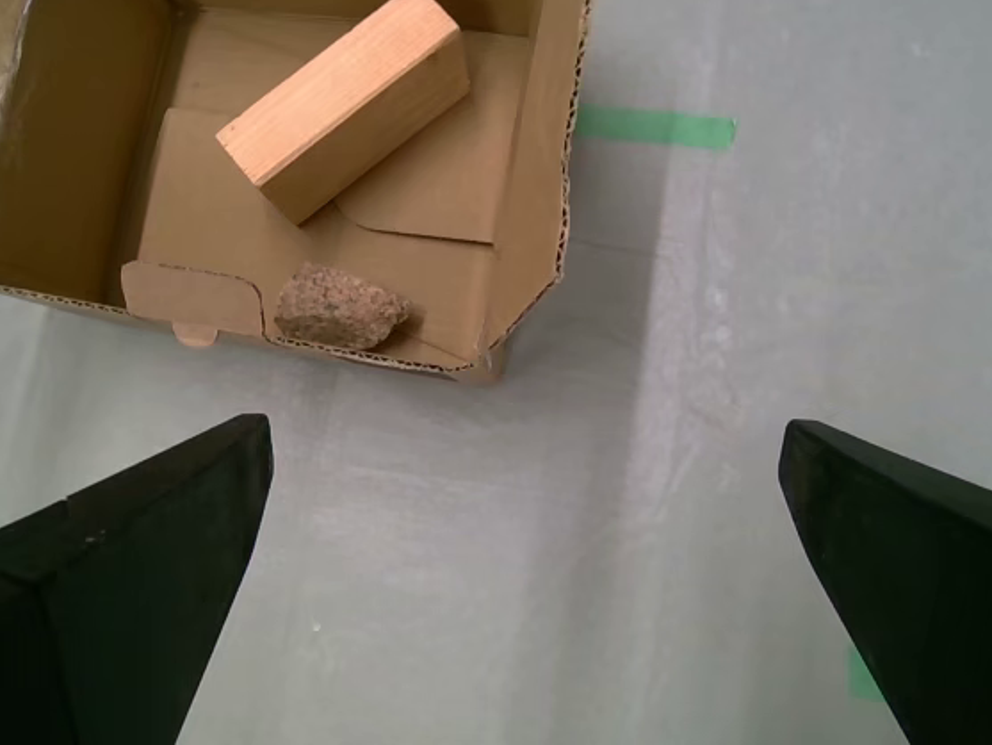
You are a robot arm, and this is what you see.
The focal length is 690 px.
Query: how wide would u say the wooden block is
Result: 6.1 centimeters.
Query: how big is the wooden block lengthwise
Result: 12.4 centimeters.
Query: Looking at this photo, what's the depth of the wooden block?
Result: 33.2 centimeters.
